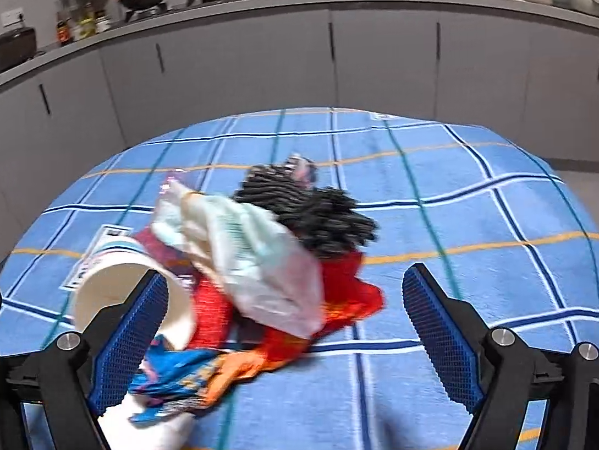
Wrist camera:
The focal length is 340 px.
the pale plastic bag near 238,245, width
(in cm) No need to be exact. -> Approx. 5 cm.
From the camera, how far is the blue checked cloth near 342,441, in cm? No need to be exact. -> Approx. 14 cm.
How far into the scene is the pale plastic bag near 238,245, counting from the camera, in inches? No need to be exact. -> Approx. 7 in.
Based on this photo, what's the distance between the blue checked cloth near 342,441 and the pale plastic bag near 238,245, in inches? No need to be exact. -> Approx. 5 in.
